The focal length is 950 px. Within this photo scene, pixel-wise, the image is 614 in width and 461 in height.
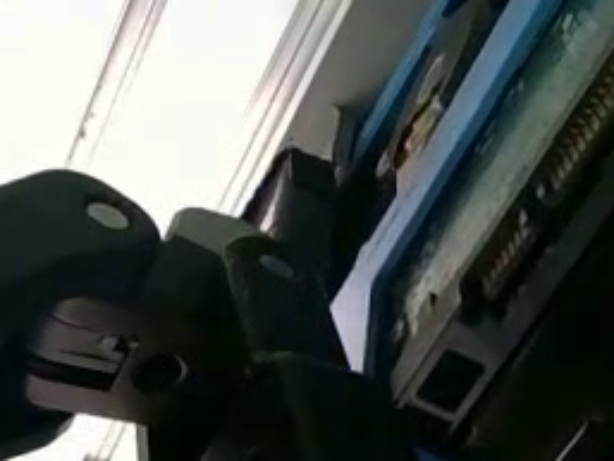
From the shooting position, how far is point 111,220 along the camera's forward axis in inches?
4.15

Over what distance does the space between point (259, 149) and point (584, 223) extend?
173mm

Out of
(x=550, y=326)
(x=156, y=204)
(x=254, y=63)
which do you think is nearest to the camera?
(x=550, y=326)

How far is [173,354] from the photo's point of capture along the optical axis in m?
0.104

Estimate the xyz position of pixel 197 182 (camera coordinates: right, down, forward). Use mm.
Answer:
(-31, -13, 274)

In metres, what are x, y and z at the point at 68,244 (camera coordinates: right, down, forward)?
(-0.024, 0.002, 0.098)

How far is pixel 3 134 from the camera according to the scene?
273mm

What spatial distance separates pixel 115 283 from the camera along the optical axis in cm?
10.1

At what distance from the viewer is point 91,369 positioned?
10.1 cm

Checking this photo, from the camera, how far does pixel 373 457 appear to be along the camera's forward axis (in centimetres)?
8.5

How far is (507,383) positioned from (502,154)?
1.12 inches

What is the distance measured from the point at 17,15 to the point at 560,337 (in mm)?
196

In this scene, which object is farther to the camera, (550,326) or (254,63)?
(254,63)

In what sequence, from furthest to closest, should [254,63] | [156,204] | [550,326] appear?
[156,204] > [254,63] > [550,326]

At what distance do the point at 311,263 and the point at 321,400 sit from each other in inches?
1.38

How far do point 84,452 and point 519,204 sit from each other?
0.251 meters

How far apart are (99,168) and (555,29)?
17.7 centimetres

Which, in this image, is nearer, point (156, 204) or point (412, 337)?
point (412, 337)

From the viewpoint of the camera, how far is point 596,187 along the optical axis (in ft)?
0.329

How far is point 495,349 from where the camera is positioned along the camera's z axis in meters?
0.108

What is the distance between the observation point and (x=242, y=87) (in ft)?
0.857

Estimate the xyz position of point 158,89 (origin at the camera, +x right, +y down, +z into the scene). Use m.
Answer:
(-0.040, -0.037, 0.264)

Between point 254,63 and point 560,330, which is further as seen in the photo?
point 254,63
